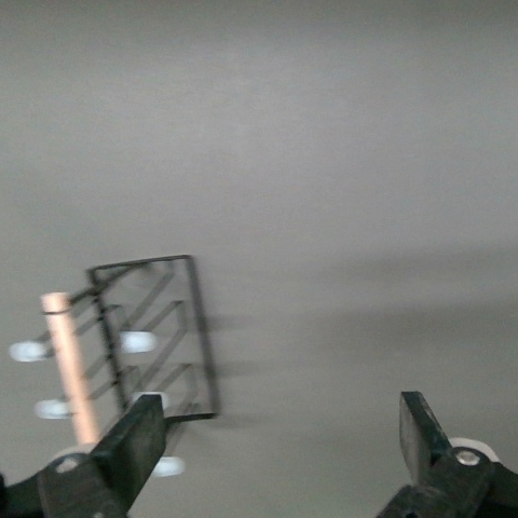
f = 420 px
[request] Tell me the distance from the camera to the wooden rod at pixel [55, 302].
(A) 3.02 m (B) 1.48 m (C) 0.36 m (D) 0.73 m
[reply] C
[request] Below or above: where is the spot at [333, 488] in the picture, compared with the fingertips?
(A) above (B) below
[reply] B
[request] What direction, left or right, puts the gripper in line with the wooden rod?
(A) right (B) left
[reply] B
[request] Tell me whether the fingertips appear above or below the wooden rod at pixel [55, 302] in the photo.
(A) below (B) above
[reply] A
